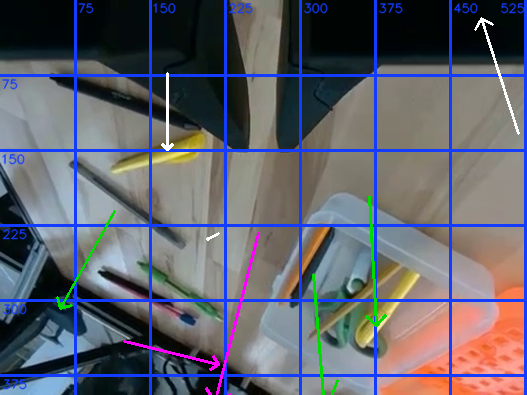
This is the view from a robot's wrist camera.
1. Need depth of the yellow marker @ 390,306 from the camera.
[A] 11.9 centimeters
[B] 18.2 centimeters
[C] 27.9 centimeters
[C]
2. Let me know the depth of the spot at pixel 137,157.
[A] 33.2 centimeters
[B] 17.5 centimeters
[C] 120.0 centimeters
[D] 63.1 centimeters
[A]
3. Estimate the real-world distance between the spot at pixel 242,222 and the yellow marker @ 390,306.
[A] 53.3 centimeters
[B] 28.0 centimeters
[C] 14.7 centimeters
[C]
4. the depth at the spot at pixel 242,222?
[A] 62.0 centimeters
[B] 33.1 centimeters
[B]
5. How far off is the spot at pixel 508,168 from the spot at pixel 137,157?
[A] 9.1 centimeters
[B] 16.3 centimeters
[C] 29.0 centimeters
[C]
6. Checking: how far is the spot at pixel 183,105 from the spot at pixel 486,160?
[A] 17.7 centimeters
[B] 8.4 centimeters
[A]
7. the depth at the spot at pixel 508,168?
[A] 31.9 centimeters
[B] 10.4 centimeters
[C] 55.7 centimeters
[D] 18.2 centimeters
[D]
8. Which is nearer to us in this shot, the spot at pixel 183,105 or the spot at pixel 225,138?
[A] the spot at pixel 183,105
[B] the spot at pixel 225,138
[A]
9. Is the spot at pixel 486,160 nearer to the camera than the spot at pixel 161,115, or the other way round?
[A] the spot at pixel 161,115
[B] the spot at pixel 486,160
[B]
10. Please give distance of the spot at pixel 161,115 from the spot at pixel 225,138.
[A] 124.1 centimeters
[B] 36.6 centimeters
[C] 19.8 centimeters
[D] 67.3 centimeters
[C]
